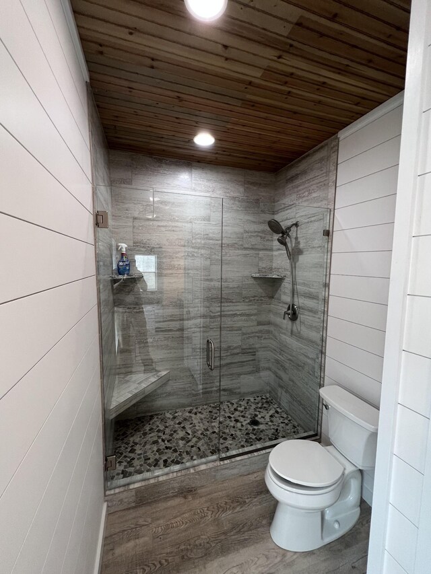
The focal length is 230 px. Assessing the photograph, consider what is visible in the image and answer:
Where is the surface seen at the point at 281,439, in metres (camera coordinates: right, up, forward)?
(0.60, -1.37, 2.09)

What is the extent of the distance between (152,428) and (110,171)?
2485 mm

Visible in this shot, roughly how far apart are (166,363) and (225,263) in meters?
1.19

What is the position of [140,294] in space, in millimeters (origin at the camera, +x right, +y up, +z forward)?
(-730, -72, 2256)

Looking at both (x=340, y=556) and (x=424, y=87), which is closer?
(x=424, y=87)

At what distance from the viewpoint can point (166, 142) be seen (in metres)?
2.02

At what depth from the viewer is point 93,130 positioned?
140cm

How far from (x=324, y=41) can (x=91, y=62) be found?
1.17 m

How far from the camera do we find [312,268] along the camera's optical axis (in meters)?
2.16

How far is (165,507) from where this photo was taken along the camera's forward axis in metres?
1.58

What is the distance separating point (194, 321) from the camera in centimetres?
240

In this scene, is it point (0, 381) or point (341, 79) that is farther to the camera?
point (341, 79)

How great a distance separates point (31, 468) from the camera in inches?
20.5

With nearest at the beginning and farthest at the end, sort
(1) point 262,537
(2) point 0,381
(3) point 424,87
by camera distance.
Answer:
(2) point 0,381 < (3) point 424,87 < (1) point 262,537

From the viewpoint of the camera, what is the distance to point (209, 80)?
1327 mm

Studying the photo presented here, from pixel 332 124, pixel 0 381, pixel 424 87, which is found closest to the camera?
pixel 0 381

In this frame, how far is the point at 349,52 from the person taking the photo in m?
1.16

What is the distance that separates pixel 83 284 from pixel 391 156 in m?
1.96

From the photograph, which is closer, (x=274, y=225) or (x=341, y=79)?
(x=341, y=79)

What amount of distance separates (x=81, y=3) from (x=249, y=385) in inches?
115

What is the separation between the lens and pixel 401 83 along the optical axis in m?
1.34

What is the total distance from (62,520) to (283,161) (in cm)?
289

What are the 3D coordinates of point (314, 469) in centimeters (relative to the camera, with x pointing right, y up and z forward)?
(60, -110, 140)
